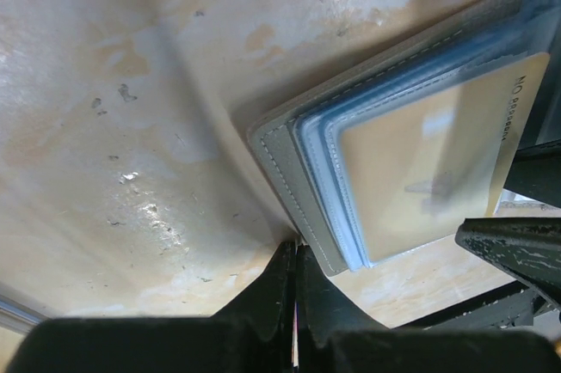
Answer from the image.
how far from the card holder @ <293, 172> are the gripper tips right now
No need to be exact. 5cm
